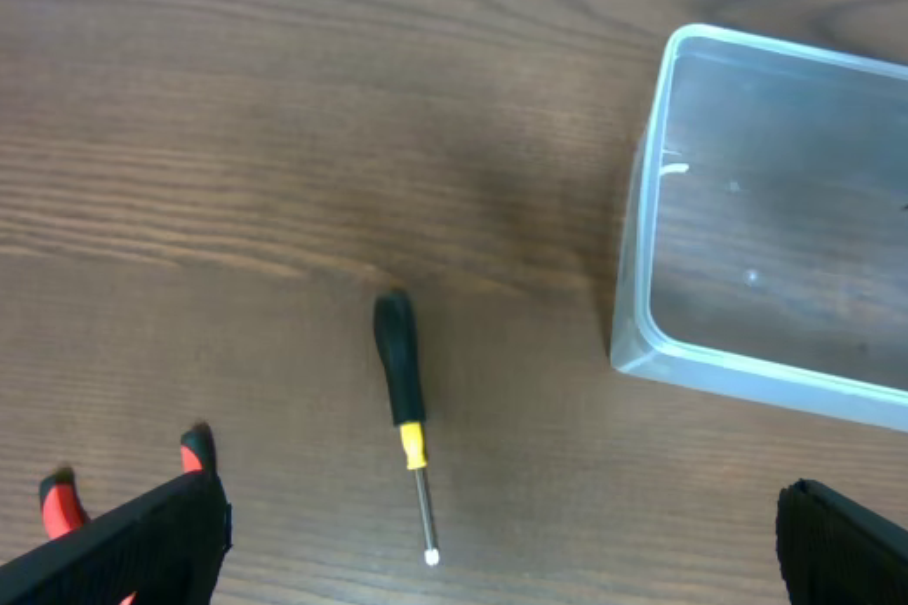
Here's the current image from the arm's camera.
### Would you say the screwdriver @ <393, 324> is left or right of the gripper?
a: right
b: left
b: left

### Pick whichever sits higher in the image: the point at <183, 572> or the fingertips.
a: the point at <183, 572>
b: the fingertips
b: the fingertips

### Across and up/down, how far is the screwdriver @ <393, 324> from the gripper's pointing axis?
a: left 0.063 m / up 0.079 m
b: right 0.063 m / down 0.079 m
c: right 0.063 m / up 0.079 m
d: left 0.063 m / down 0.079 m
d: left 0.063 m / down 0.079 m

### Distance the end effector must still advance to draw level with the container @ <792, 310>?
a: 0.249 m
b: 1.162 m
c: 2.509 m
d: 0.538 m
a: 0.249 m

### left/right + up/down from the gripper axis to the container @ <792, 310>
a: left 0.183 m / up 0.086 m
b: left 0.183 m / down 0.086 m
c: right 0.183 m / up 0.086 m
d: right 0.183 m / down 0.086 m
d: right 0.183 m / down 0.086 m

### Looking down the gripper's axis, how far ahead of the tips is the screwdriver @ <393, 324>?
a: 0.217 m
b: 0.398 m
a: 0.217 m

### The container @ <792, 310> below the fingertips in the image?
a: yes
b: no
b: no

